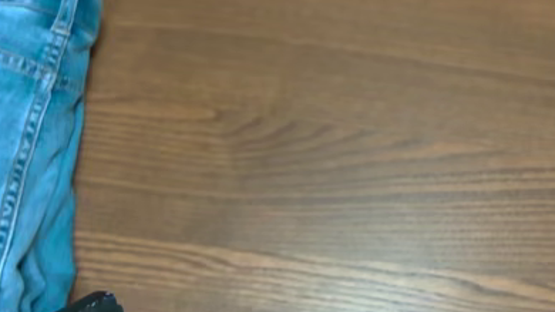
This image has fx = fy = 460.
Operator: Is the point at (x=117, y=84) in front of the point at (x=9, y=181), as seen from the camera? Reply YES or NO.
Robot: NO
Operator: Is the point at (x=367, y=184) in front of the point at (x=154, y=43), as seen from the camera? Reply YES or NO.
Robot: YES
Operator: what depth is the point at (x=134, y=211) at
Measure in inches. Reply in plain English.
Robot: Relative to the camera, the point at (x=134, y=211) sits at a depth of 14.9 inches.
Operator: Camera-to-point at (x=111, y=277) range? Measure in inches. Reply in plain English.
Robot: The distance from the camera to the point at (x=111, y=277) comes out to 14.0 inches.
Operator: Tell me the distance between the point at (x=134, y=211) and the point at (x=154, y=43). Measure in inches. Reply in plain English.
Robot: The actual distance between the point at (x=134, y=211) and the point at (x=154, y=43) is close to 6.6 inches.
